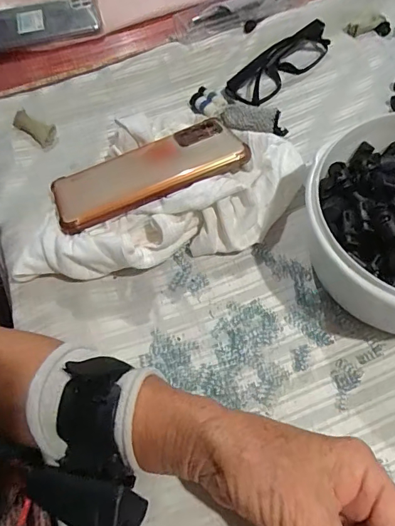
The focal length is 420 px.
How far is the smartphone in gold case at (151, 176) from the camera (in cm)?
36.2
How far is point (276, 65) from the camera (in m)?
0.42
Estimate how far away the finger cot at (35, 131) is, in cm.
43.1
